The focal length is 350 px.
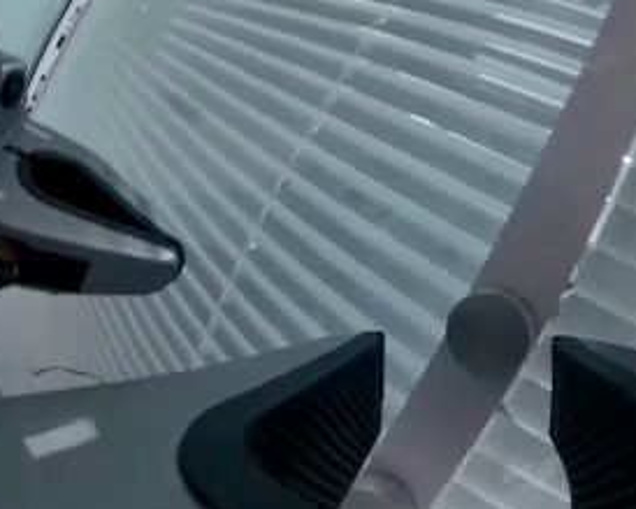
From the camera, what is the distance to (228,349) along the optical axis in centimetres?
24.4

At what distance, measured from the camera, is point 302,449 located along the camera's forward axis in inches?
3.19

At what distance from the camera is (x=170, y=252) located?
0.17 metres

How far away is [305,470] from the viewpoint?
3.24 inches

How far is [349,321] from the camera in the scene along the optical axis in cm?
18.5

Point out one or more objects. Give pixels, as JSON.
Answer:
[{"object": "round knob", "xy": [488, 331]}]

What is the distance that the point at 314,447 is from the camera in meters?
0.08
